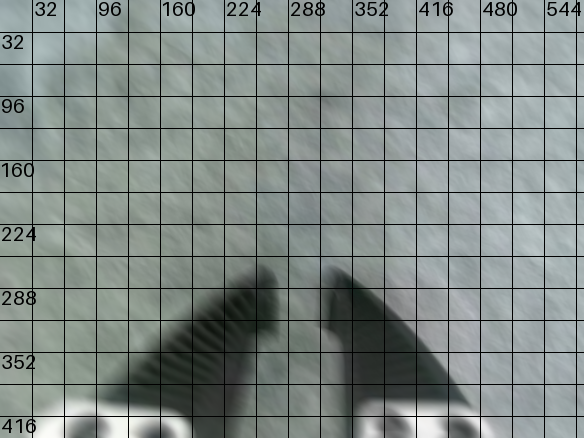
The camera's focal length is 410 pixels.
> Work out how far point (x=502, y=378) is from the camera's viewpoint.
From the viewpoint of this photo, point (x=502, y=378) is 14.4 cm away.
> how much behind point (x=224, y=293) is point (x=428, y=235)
Point (x=428, y=235) is more remote from the camera than point (x=224, y=293) by 3.2 cm.
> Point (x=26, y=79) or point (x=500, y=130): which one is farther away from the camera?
In terms of distance to the camera, between point (x=26, y=79) and point (x=500, y=130) the larger belongs to point (x=500, y=130).
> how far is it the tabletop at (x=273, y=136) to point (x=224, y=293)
A string stretched from the tabletop at (x=273, y=136) to point (x=224, y=293) would measure 5.6 cm.
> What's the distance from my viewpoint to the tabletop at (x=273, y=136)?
Measured from the camera, the tabletop at (x=273, y=136) is 13.9 cm away.
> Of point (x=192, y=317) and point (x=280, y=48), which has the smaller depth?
In this photo, of point (x=192, y=317) and point (x=280, y=48), the one closer to the camera is point (x=192, y=317).
